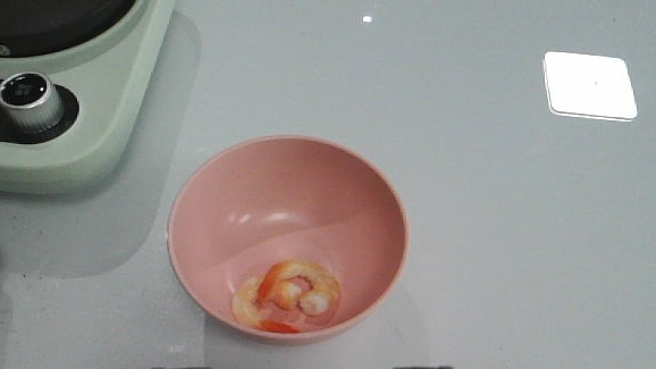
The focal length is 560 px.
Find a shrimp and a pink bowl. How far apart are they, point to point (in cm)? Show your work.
Shrimp: at (324, 292), depth ≈ 33.4 cm
Pink bowl: at (274, 199), depth ≈ 36.0 cm
Difference in the image plane ≈ 6.6 cm
Depth difference = 36.0 − 33.4 = 2.6 cm
Distance = √(difference in the image plane² + depth difference²) = √(6.6² + 2.6²) = 7.1 cm
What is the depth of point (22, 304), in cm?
34.9
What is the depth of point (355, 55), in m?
0.468
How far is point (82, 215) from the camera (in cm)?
38.2
